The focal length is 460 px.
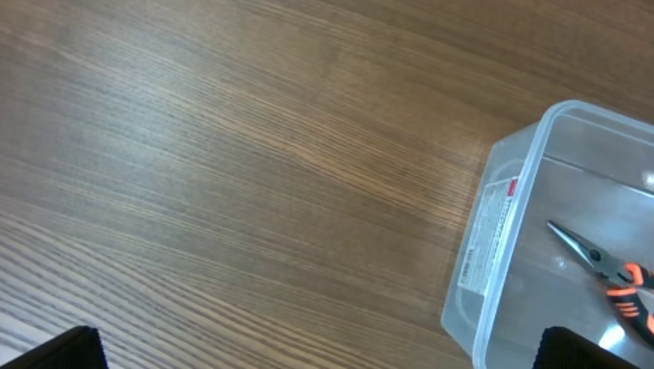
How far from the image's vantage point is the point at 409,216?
1.211 ft

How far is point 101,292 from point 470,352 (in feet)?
0.876

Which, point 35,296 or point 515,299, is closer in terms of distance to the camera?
point 35,296

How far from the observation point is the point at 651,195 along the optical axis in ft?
1.272

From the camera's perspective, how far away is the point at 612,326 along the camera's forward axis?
14.89 inches

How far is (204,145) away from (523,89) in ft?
0.880

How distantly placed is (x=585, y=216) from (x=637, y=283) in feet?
0.218

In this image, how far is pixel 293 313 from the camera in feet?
1.167

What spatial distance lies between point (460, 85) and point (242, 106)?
18.0cm

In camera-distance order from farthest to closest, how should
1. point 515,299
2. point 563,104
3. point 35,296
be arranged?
point 515,299, point 35,296, point 563,104

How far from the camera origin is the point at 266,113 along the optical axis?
1.194ft

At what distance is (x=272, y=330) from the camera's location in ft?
1.159

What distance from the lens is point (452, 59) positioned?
381 mm

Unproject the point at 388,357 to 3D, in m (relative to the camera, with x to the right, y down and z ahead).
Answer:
(0.049, 0.136, 0.360)

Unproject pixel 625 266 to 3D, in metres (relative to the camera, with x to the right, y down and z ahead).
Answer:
(0.246, 0.068, 0.375)

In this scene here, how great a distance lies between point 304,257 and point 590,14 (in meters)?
0.323

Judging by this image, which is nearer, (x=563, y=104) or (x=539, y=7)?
(x=563, y=104)

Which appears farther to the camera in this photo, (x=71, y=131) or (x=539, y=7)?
(x=539, y=7)

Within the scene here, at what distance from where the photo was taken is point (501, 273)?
26.8 centimetres

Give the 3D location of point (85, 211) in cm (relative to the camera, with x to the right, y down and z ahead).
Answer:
(-18.5, 2.1, 34.7)

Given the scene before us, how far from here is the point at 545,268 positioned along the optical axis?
0.376 meters

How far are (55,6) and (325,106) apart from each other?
0.742 ft

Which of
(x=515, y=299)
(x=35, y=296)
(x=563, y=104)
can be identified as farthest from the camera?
(x=515, y=299)
